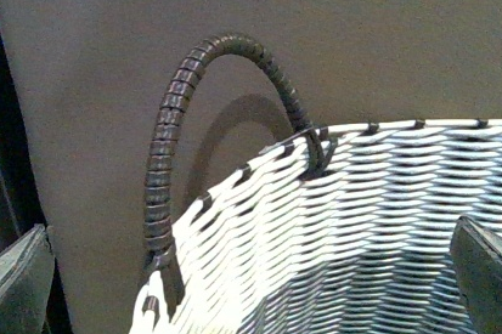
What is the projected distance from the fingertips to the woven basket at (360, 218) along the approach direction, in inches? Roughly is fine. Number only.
7
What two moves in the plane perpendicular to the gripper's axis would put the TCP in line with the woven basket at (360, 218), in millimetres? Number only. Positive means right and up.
105, -161
